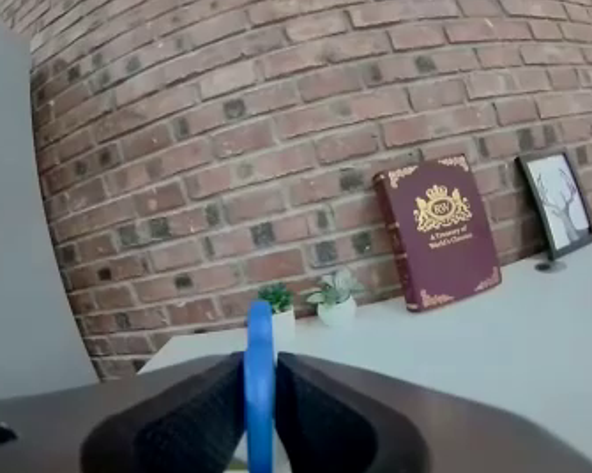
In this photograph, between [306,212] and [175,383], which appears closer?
[175,383]

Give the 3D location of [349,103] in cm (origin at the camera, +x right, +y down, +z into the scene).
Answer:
(9.9, -23.7, 44.7)

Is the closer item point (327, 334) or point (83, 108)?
point (327, 334)

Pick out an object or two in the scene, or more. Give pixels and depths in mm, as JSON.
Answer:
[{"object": "red book", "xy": [444, 233], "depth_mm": 400}]

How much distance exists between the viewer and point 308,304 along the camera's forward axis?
494 millimetres

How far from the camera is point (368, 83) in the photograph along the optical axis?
1.448ft

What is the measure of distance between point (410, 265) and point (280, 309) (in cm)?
21.6

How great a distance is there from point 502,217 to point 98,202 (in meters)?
0.836

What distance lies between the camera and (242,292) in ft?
1.638

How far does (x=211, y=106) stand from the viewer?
450mm

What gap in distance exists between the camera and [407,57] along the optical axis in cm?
43.2

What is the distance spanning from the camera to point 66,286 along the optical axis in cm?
51.0

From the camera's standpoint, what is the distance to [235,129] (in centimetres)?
45.6

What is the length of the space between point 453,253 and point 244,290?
1.202 feet

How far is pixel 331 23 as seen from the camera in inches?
16.70

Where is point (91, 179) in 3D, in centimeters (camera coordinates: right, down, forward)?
(-44.3, -12.3, 47.2)

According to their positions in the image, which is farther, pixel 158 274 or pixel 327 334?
pixel 158 274

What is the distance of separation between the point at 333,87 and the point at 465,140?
269 millimetres
